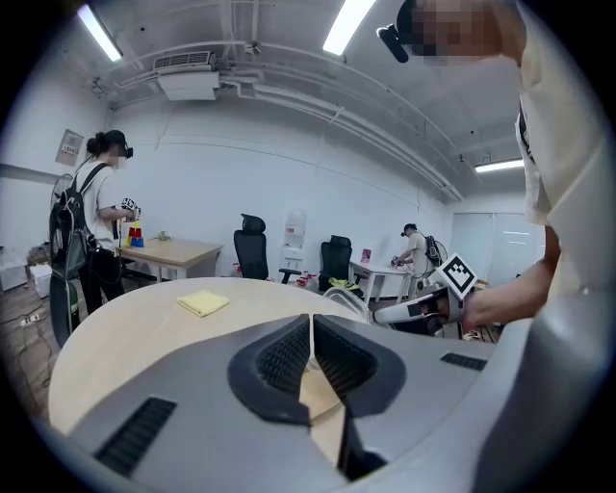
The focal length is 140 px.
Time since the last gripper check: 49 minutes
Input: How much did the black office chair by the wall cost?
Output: I can't tell what the chair cost from a photo.
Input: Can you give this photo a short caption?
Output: People working in a white-walled room
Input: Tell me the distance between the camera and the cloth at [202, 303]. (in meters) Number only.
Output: 0.43
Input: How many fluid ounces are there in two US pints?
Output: 32 US fluid ounces
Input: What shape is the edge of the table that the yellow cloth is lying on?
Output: The table's edge is curved and rounded.
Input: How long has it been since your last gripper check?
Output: It has been 49 minutes since my last gripper check.
